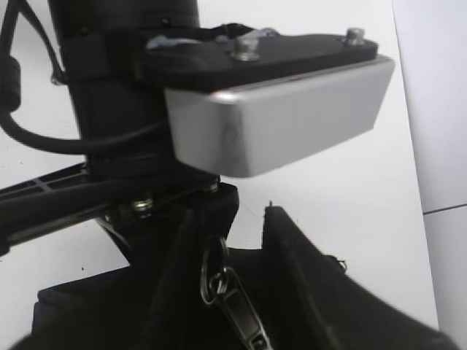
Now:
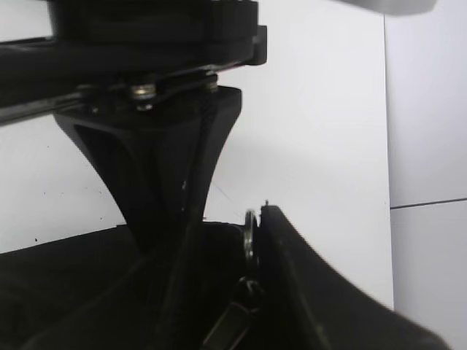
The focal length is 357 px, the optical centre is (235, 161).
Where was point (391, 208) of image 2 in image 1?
[424, 213]
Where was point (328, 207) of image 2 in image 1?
[358, 218]
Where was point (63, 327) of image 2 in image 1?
on the gripper
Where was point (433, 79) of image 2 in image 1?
[451, 82]
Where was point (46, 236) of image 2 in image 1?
[93, 266]
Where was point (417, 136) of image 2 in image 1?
[442, 140]
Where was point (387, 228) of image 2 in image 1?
[422, 235]
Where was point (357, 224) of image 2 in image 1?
[389, 233]
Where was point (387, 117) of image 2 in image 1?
[409, 124]
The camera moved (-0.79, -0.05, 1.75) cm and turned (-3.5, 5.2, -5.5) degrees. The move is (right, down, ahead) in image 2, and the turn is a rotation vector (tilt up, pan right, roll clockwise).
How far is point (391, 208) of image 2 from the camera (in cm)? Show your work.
Same point in image 1: (424, 213)
Lens distortion: small
Without the rotation = (424, 213) rotated by (3.5, -5.2, 5.5) degrees = (379, 205)
Shift in x = 379 - 391 = -12 px
Pixels from centre = 379 - 235 = 144 px
Depth = (focal length × move right - pixels from centre × move ahead) / shift = (357 × (-0.79) - 144 × 1.75) / (-12) = (-282.03 - 252) / (-12) = -534.03 / (-12) = 44.5 cm
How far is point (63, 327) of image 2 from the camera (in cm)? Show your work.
Same point in image 1: it moves with the camera, so can't triangulate
Depth by eye ≈ 6.1 cm
